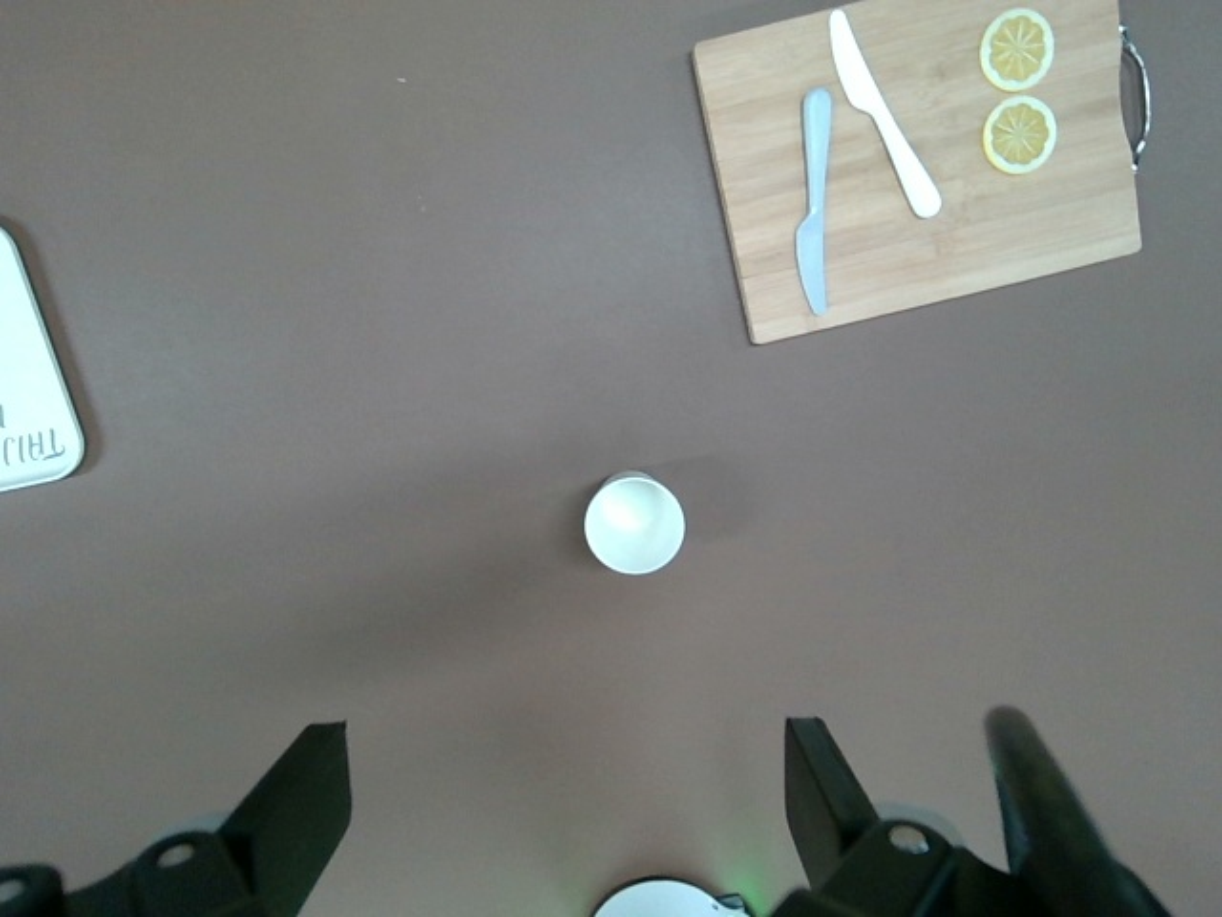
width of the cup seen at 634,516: 8 centimetres
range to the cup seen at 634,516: 58 centimetres
